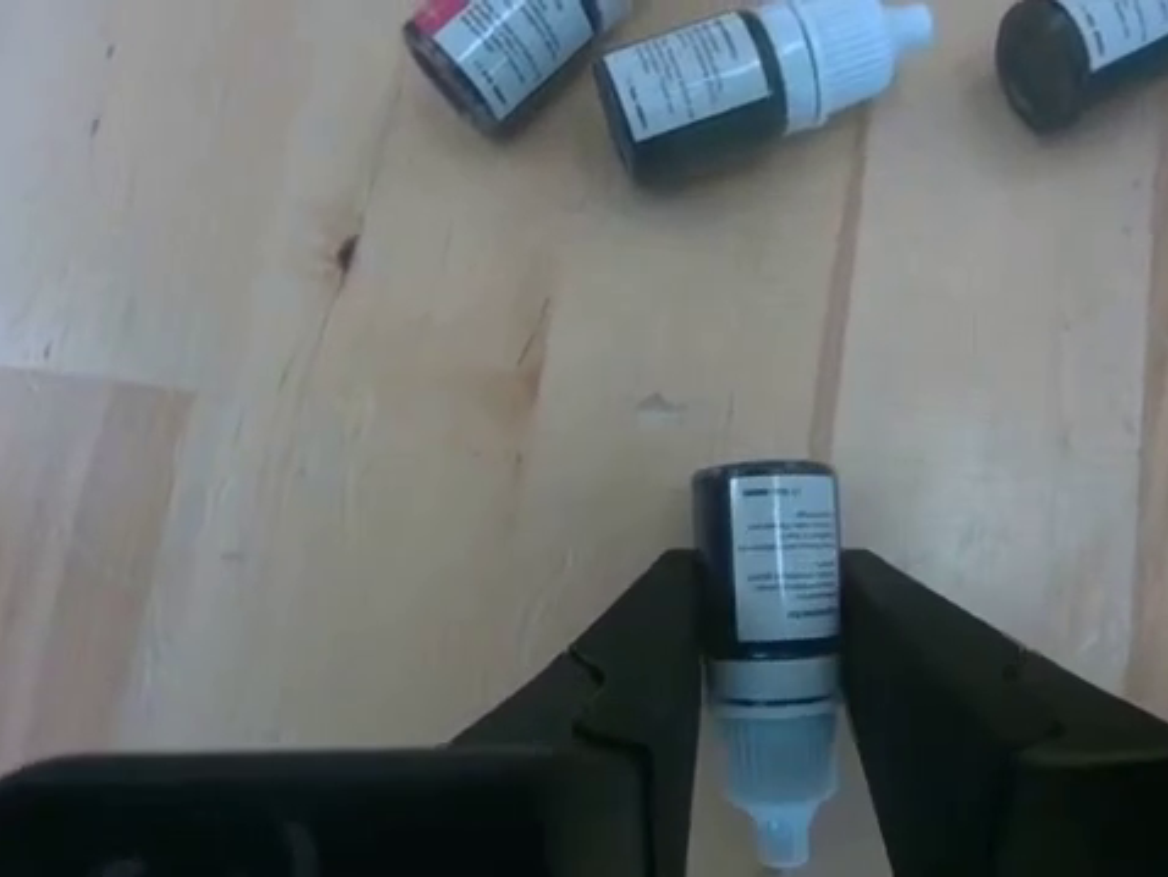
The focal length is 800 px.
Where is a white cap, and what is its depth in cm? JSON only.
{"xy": [778, 746], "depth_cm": 9.4}
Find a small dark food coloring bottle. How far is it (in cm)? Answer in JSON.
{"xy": [497, 50], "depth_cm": 10.8}
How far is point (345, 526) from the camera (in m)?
0.116
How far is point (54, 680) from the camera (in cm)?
11.4
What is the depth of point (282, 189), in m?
0.124
